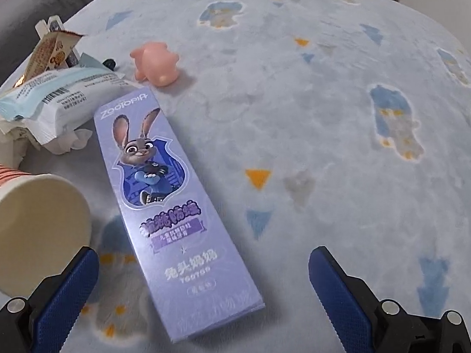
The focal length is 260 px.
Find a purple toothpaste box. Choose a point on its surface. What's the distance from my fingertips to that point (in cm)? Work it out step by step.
Where the fingertips would meet: at (206, 256), depth ≈ 12.9 cm
Purple toothpaste box: at (166, 208), depth ≈ 12.5 cm
Ahead = object depth − fingertip depth = 12.5 − 12.9 = -0.4 cm
Right of the fingertips ≈ -1.9 cm
Down from the fingertips ≈ -2.4 cm
Distance = √(ahead² + right² + down²) = √((-0.4)² + (-1.9)² + (-2.4)²) = 3.1 cm
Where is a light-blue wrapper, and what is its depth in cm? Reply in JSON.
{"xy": [62, 100], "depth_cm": 14.3}
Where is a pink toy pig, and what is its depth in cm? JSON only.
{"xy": [158, 65], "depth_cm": 19.4}
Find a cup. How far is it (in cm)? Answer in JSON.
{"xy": [27, 221], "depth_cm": 10.7}
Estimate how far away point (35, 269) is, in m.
0.115
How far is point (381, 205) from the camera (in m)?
0.145
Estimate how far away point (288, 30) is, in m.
0.247
